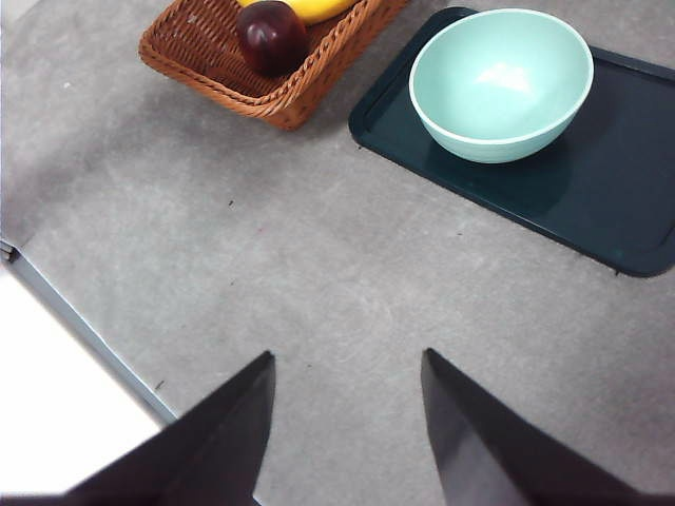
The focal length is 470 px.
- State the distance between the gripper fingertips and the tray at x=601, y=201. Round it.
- About 28 cm.
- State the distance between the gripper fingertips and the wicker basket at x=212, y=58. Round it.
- About 45 cm.
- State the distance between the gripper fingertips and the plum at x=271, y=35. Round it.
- About 36 cm.
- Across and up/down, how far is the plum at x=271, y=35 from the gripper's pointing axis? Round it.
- 6 cm to the left, 10 cm up.
